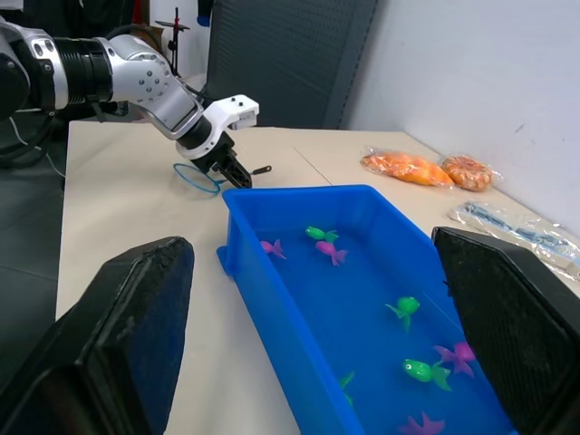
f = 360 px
1. Estimate the distance between the camera and the spot at pixel [362, 205]. Answer in metres. Number only.
0.445
2. What's the camera's distance to the spot at pixel [95, 185] (metres)? Number only.
0.463
3. What depth would a depth sensor at the camera report for the spot at pixel [84, 148] (metres)? Number only.
0.542
4. From the camera's point of view, is the spot at pixel [114, 166] or the spot at pixel [323, 232] farther away?
spot at pixel [114, 166]
5. Measure how much further back the spot at pixel [108, 171] is relative to the spot at pixel [342, 380]. Answer in metres. Number only.
0.209
